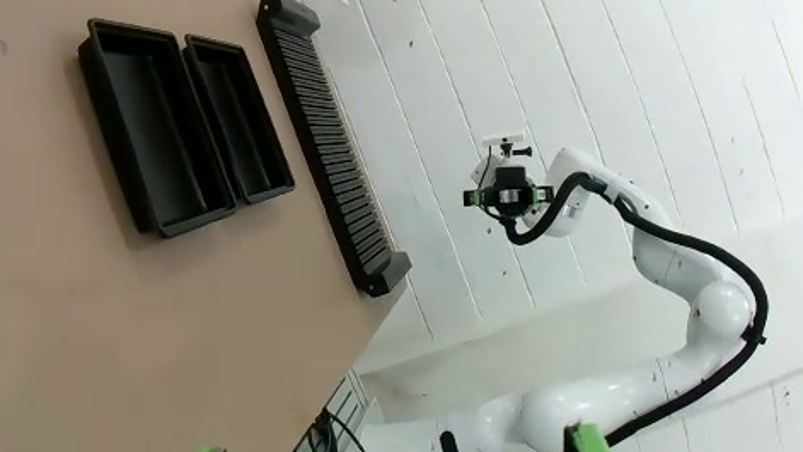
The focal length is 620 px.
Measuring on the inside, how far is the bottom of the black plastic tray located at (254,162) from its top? ~2.6 cm
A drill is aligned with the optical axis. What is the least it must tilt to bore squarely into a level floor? ~77 degrees
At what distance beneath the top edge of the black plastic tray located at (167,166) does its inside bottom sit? ~2.5 cm
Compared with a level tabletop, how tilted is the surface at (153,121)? ~0 degrees
